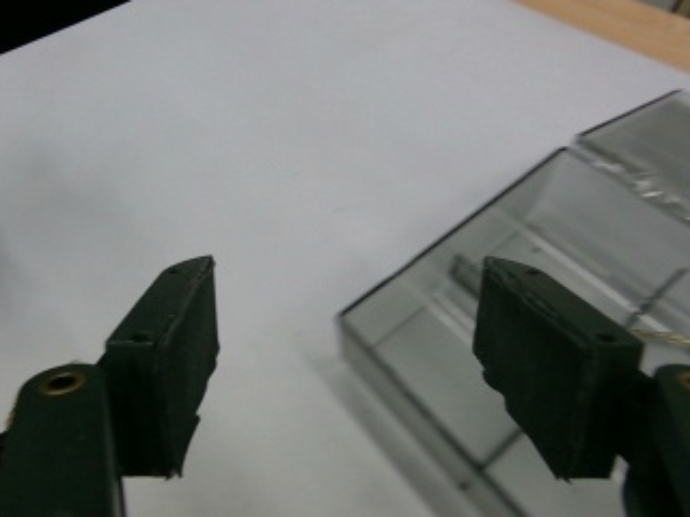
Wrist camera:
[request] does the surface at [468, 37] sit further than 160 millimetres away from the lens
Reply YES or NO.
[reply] YES.
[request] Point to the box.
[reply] [540, 248]
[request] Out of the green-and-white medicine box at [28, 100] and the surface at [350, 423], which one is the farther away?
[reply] Green-and-white medicine box not visible.
